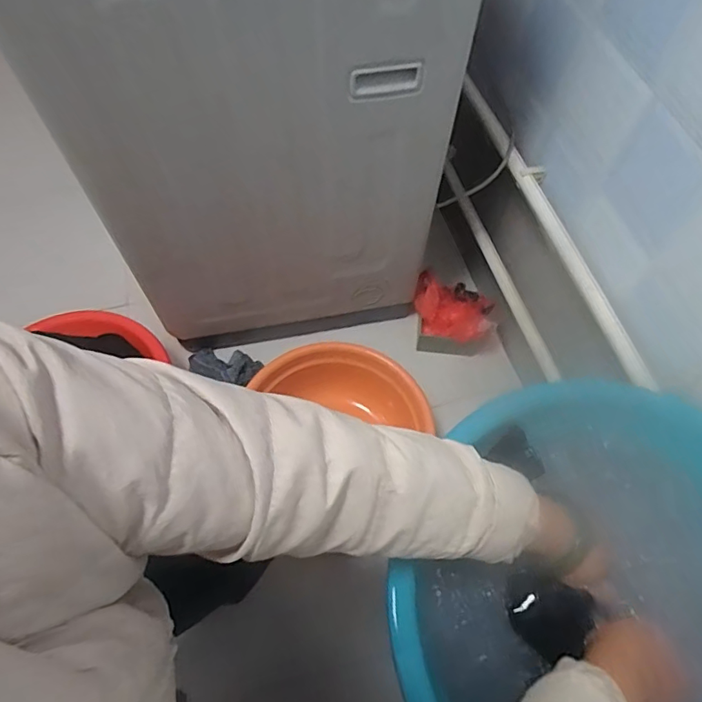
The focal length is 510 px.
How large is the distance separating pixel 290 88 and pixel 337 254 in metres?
0.329

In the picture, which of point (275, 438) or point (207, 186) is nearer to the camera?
point (275, 438)

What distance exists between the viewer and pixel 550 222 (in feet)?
2.769

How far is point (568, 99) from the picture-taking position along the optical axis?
0.764 metres

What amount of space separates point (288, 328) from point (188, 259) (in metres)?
0.260

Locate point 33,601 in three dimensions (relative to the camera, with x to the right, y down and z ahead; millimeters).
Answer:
(-130, 103, 208)

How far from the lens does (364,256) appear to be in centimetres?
90.3

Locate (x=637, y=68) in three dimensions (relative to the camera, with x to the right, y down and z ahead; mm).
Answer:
(348, -342, 617)

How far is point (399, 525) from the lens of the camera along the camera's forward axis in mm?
343

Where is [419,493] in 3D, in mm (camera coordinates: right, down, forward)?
(46, 97, 347)

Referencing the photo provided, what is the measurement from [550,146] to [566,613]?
2.229ft

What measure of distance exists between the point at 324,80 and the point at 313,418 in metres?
0.451

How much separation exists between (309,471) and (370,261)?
0.657 metres

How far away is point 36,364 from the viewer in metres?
0.227

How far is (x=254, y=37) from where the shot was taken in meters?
0.524

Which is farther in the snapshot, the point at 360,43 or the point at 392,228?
the point at 392,228

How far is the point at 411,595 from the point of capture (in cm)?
46.4

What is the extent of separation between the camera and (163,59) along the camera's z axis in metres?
0.544

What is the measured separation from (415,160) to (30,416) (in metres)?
0.656

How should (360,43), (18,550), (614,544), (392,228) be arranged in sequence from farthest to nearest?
1. (392,228)
2. (360,43)
3. (614,544)
4. (18,550)

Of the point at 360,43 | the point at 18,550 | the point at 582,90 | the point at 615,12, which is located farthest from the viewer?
the point at 582,90

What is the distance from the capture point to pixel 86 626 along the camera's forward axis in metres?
0.248
